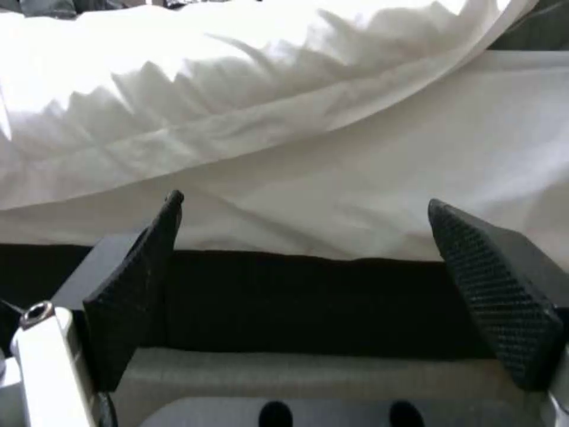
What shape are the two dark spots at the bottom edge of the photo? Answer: Round or oval
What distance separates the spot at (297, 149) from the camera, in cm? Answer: 33.8 centimeters
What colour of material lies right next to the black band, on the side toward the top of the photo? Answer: White fabric lies right next to the black band.
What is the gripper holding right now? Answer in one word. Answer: Nothing
